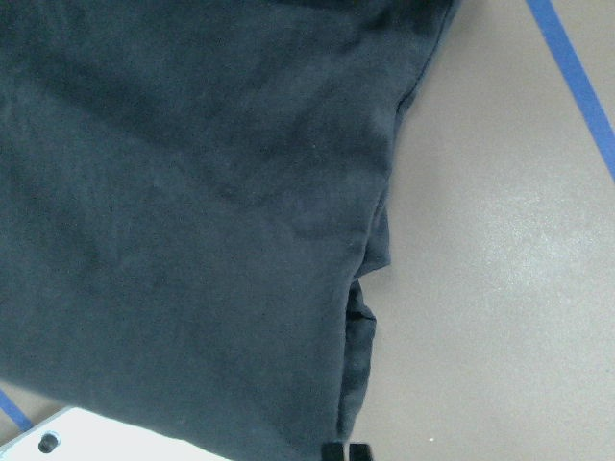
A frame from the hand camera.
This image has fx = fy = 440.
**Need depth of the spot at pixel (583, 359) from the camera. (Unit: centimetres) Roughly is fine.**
Around 26 centimetres.

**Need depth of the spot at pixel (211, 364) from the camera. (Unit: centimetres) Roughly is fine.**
Around 24 centimetres.

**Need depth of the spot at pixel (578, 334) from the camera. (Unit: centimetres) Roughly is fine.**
Around 26 centimetres.

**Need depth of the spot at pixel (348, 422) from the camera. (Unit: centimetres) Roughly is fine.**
Around 24 centimetres.

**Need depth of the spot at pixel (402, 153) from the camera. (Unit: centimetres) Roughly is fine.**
Around 24 centimetres.

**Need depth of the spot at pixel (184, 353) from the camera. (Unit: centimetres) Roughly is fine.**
Around 24 centimetres.

